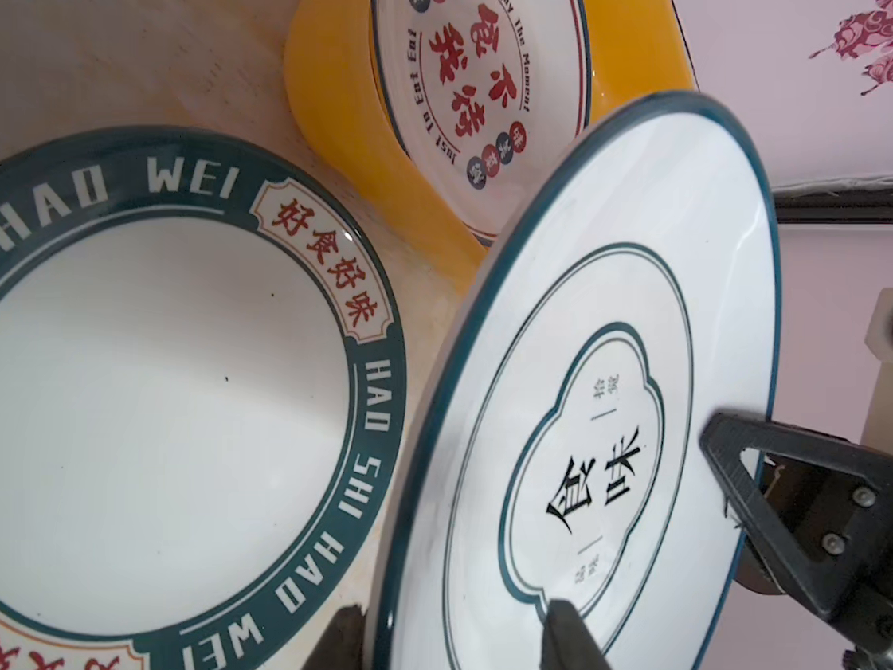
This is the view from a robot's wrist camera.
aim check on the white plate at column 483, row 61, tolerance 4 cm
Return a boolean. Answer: False
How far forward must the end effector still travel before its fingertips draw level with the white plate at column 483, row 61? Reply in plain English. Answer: Looks like 29.0 cm.
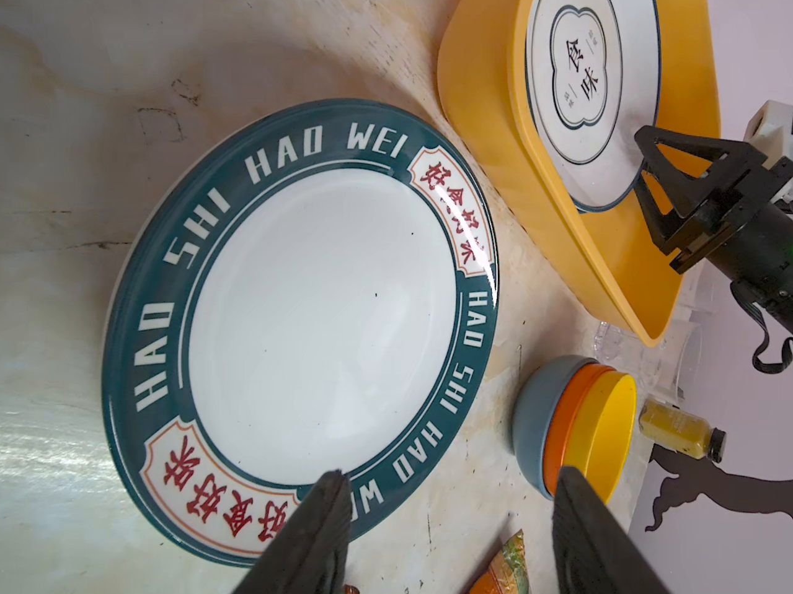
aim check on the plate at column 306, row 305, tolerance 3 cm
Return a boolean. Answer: False
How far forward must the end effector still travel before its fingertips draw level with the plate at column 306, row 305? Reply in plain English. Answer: Looks like 10.1 cm.
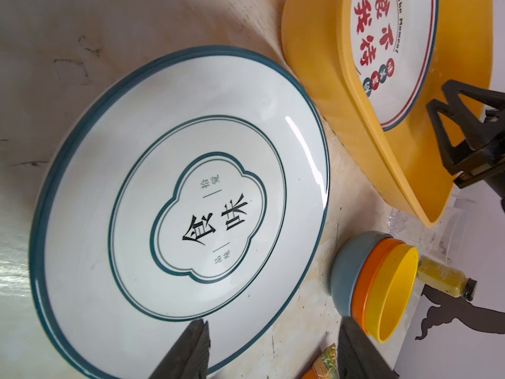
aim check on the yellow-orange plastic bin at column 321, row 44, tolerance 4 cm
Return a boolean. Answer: False
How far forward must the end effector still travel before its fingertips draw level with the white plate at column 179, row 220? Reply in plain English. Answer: Looks like 7.9 cm.
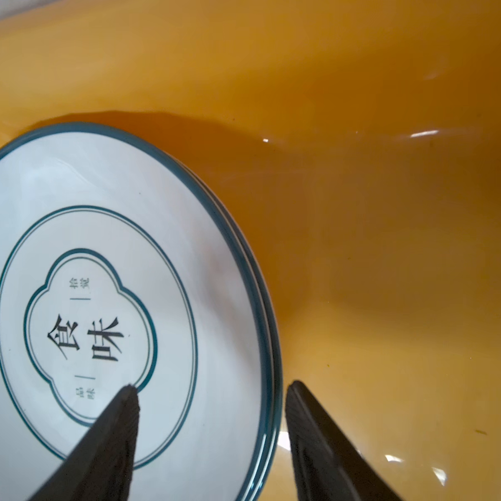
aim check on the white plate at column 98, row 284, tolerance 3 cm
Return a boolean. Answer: False
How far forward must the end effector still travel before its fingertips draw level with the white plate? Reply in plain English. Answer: Looks like 5.7 cm.
